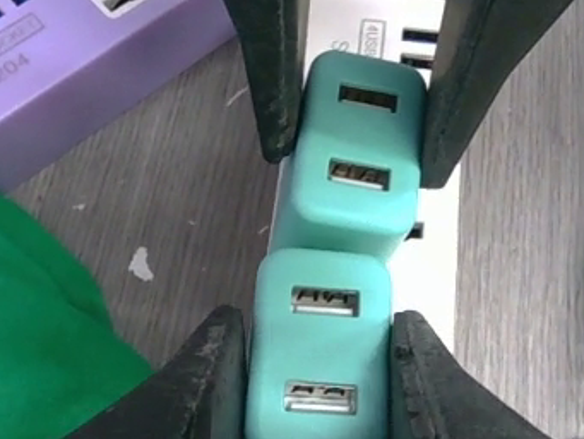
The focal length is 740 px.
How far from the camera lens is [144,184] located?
0.759ft

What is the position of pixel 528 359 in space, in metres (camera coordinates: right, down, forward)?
(0.068, 0.040, 0.209)

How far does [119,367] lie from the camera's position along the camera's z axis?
18.3 cm

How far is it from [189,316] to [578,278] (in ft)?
0.38

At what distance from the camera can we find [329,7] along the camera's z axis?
0.723 feet

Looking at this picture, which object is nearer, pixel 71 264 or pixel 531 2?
pixel 531 2

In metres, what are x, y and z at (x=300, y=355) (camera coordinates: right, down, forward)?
(0.002, 0.024, 0.129)

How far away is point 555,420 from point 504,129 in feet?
0.31

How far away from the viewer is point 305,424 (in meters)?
0.12

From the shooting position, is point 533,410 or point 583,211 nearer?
point 533,410

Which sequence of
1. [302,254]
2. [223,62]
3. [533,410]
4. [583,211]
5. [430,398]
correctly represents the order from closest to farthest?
[430,398]
[302,254]
[533,410]
[583,211]
[223,62]

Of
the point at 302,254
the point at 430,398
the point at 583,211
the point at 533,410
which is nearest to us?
the point at 430,398

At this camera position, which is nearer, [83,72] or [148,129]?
[83,72]

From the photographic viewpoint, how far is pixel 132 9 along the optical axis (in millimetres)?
222

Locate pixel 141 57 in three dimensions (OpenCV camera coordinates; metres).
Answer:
(-0.045, -0.049, 0.228)

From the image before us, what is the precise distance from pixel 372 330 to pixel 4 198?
0.432 ft

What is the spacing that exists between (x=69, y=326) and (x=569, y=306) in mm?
141

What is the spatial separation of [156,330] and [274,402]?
94mm

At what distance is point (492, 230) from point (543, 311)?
0.03 m

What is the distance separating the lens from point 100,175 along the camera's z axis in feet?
0.76

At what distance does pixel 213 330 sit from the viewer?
13.0 centimetres

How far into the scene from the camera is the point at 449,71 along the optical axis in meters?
0.13

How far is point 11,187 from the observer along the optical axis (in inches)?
8.97
